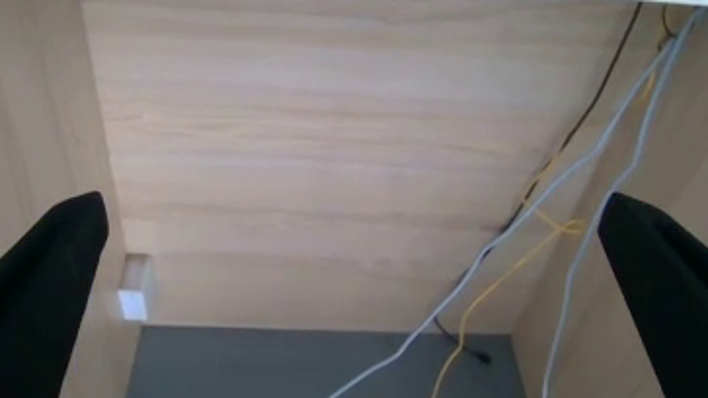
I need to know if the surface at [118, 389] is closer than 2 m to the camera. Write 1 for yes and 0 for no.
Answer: 1
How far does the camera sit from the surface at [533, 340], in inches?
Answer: About 48.0 in.
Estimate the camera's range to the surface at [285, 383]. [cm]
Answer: About 120.0 cm.
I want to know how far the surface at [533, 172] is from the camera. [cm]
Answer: About 104.6 cm.
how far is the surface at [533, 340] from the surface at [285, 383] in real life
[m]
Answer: About 0.464 m.
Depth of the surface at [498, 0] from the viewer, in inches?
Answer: About 33.7 in.
